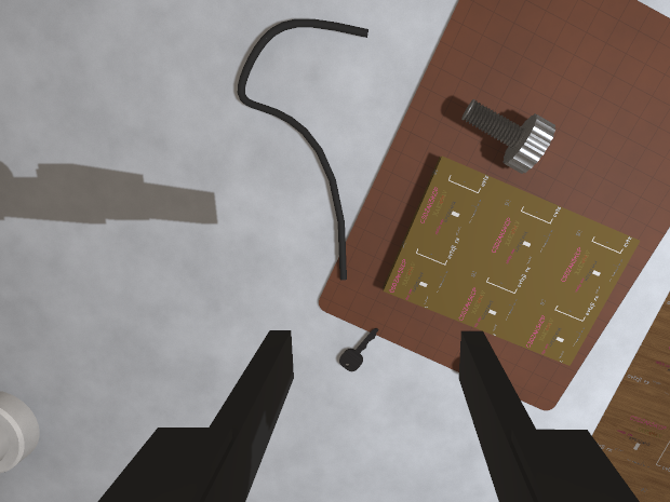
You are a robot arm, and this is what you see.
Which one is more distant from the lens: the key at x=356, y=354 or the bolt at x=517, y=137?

The key is further.

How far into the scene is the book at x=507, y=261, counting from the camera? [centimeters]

37.7cm or so.

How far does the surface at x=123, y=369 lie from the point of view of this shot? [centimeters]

About 47.3cm.

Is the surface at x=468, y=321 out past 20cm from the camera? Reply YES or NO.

YES

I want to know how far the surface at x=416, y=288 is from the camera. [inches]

Approximately 15.5in.

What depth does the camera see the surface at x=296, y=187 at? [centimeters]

40.9cm or so.

